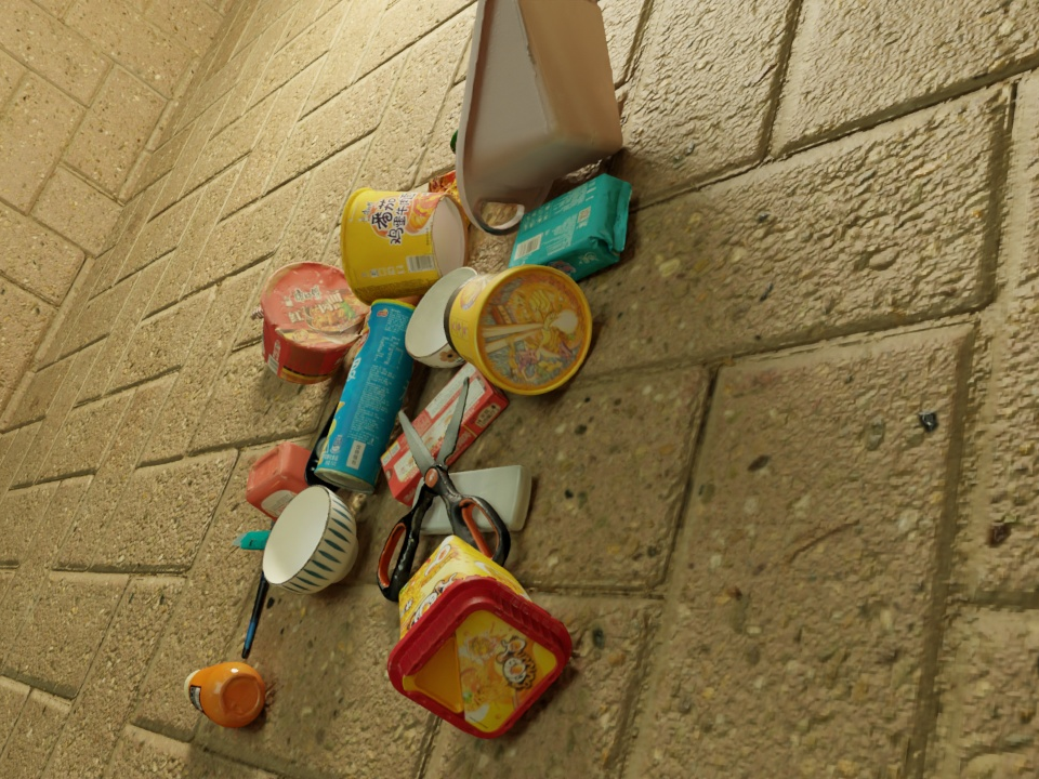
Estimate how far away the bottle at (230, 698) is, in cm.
108.3
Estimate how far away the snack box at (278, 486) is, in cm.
116.6
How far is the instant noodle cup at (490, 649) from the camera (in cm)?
78.2
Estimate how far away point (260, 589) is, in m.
1.165
